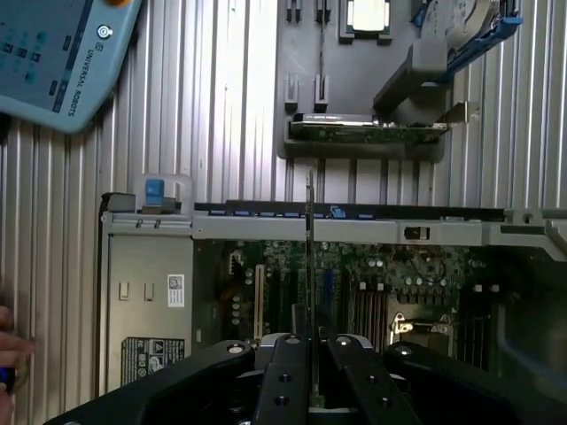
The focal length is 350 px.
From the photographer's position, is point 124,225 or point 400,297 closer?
point 124,225

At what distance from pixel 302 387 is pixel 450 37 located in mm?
380

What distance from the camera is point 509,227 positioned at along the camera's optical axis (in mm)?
284

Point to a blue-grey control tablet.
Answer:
(61, 54)

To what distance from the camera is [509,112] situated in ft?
1.436

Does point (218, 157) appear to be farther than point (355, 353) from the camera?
Yes

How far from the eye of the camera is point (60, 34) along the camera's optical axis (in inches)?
15.95

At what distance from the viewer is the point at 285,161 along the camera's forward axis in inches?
17.23

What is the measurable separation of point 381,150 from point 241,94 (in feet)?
0.615

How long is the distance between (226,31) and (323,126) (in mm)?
197

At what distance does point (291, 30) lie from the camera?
42.7 centimetres

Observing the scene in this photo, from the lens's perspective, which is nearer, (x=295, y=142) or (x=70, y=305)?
(x=295, y=142)

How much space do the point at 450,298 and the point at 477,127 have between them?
0.713ft

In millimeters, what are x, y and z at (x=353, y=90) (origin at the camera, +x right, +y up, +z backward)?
(86, 155, -427)

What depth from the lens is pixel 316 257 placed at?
0.420 meters

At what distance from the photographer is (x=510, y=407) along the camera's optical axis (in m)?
0.076

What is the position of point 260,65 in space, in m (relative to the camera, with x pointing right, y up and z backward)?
(-0.028, 0.189, -0.435)

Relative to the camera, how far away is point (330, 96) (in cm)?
42.7
